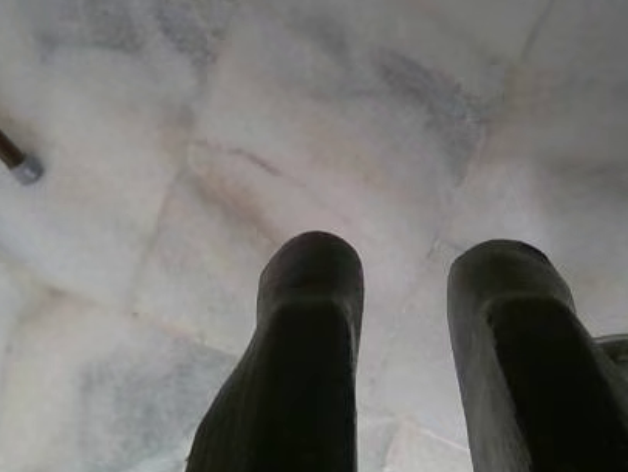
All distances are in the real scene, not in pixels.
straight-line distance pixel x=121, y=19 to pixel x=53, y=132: 5 inches
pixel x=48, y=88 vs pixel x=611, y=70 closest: Pixel x=611, y=70
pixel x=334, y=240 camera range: 4 inches
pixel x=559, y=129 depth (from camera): 22 inches
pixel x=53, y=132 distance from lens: 25 inches
